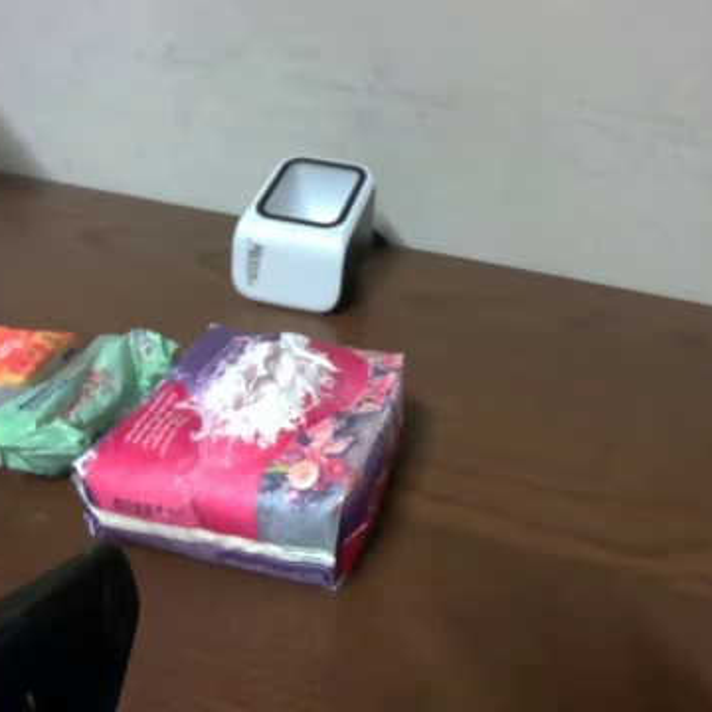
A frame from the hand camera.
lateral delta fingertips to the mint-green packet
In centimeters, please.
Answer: Left by 19.2 cm.
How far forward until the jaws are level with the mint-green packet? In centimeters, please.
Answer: 19.1 cm.
